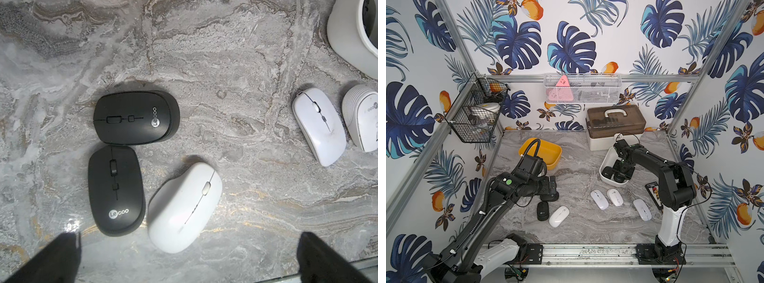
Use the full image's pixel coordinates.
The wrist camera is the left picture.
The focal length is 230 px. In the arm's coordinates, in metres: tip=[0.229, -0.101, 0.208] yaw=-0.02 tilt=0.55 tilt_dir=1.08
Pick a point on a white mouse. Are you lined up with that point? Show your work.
White mouse: pixel (185, 206)
Spot straight below the gripper: (146, 163)
Offset right in the image ~ 0.042 m
Offset up in the image ~ -0.043 m
Image right, in the arm's axes = (cos(yaw), sin(yaw)) = (cos(-0.02), sin(-0.02)) = (1.000, -0.020)
Image up, in the arm's axes = (-sin(yaw), cos(yaw)) = (0.020, 1.000)
Move = offset right * image right + offset up * image up = 0.042 * (1.000, -0.020) + (-0.043) * (0.020, 1.000) = (0.041, -0.044) m
New position = tip + move = (0.229, -0.101) + (0.041, -0.044) = (0.270, -0.145) m
Length of the move = sqrt(0.041**2 + (-0.044)**2) = 0.060 m
Lined up (within 0.02 m)? 0.060 >= 0.02, so no
